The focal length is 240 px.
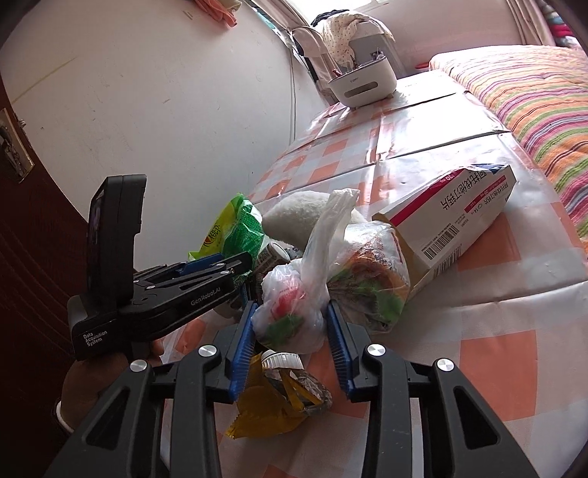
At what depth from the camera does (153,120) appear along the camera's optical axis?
567 millimetres

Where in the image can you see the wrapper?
[234, 228]

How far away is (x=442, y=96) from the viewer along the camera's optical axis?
0.381 meters

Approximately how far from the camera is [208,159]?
2.352 feet

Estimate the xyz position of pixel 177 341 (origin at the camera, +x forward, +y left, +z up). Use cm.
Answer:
(29.5, 17.4, -15.2)

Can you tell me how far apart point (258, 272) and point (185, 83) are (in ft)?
2.709

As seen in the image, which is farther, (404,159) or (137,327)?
(404,159)

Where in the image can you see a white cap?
(283, 360)

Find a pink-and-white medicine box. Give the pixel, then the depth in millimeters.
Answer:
(456, 220), 150 millimeters

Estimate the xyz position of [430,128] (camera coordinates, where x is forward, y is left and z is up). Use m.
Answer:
(0.314, -0.228, 0.187)

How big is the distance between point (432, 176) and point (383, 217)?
0.445 feet

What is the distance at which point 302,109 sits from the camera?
1.182 metres

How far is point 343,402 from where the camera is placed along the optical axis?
0.128m

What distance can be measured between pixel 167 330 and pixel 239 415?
80 mm

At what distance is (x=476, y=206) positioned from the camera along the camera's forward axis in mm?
147

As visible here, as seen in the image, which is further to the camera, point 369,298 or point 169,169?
point 169,169

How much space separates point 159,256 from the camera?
56.6 centimetres

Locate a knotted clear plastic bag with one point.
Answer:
(288, 293)

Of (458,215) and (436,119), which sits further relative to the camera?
(436,119)

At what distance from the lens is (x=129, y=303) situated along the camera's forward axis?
0.112m

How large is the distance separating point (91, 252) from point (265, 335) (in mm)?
119
